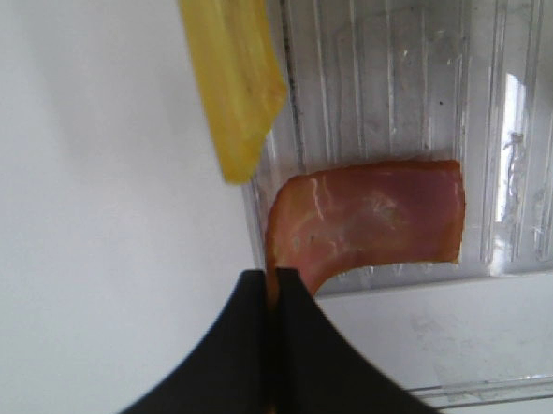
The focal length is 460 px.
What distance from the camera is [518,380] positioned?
0.21 metres

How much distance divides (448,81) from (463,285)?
0.08 m

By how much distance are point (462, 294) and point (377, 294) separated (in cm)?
3.4

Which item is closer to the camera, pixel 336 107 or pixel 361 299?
pixel 336 107

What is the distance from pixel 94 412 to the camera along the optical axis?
217 millimetres

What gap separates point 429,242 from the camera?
0.17 metres

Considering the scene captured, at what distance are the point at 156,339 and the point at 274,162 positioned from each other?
95 millimetres

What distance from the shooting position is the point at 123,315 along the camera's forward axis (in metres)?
0.19

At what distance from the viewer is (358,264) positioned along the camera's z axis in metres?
0.18

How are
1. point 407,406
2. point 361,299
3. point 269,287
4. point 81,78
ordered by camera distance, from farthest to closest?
1. point 361,299
2. point 81,78
3. point 269,287
4. point 407,406

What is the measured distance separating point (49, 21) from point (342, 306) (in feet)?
0.49

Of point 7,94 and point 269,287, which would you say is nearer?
point 269,287

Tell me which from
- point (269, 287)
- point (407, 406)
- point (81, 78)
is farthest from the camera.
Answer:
point (81, 78)

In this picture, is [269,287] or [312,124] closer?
[269,287]

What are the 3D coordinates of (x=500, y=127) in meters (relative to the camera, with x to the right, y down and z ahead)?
(0.077, -0.027, 0.160)

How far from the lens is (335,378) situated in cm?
7.3

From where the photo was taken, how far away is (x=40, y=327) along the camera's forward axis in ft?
0.64

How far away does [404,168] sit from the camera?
0.527 feet

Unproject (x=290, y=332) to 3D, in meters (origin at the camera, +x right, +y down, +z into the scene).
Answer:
(0.003, 0.023, 0.088)

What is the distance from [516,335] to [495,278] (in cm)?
3.3

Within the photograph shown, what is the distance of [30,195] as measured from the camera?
16.7cm

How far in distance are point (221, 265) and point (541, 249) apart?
12.4 centimetres

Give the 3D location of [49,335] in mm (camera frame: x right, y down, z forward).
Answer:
(-95, 54, 196)
